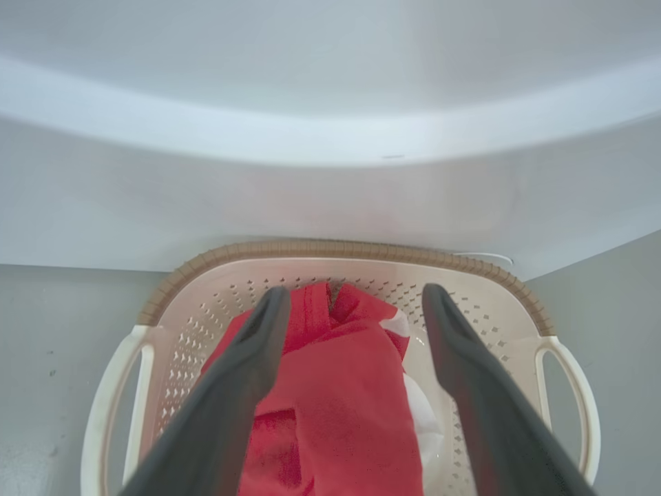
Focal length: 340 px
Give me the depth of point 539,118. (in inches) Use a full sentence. Seen from the camera, point 539,118 lies at a depth of 6.4 inches.
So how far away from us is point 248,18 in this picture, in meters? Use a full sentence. From where the picture was taken, point 248,18 is about 0.139 meters away.
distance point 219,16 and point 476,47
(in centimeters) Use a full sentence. The estimated distance from point 476,47 to point 219,16 is 10.6 centimeters.
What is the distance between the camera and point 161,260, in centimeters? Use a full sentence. Point 161,260 lies at roughly 27.6 centimeters from the camera.
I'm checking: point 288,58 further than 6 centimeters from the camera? Yep.
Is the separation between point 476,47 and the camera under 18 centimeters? Yep.
